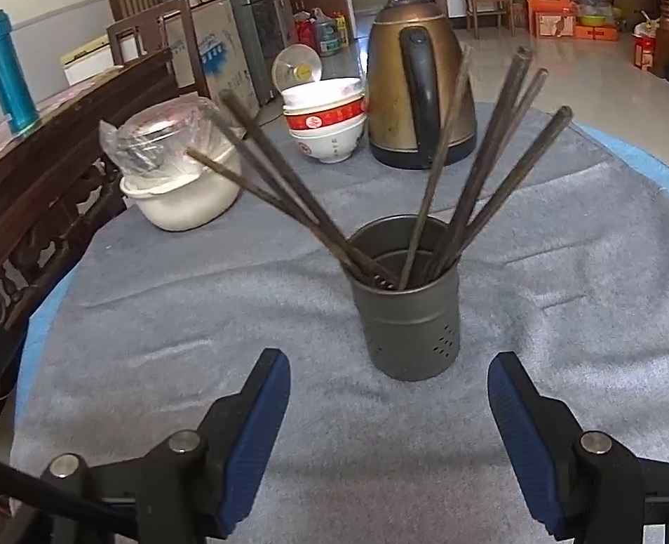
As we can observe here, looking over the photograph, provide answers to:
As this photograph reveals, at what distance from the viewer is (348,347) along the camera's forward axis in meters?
0.361

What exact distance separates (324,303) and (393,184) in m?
0.214

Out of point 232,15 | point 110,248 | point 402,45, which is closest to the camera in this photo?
point 402,45

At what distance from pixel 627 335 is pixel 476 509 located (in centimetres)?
19.0

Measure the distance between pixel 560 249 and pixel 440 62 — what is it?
272mm

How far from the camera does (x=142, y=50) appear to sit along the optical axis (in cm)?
143.1

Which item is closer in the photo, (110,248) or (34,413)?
(34,413)

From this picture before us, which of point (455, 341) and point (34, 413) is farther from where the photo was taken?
point (34, 413)

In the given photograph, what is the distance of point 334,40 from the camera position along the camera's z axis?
3775 mm

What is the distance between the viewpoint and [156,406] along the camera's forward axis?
35.6 cm

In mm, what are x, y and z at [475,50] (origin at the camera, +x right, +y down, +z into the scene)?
(1171, -1887, 3175)

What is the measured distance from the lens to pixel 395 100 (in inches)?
20.34

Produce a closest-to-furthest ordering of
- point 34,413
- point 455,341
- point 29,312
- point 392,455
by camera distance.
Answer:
point 392,455, point 455,341, point 34,413, point 29,312

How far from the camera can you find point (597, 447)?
0.228ft

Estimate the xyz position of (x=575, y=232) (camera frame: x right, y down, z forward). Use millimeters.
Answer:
(250, -39, 399)

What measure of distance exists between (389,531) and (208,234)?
0.431m

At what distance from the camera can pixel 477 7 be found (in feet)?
11.893

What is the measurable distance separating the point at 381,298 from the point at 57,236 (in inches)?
22.54

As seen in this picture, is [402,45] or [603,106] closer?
[402,45]

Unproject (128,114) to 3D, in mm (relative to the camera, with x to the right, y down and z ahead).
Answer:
(-426, -308, 761)

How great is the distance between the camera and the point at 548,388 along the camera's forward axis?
282mm

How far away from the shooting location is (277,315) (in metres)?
0.412

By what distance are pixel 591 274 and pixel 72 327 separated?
22.99 inches
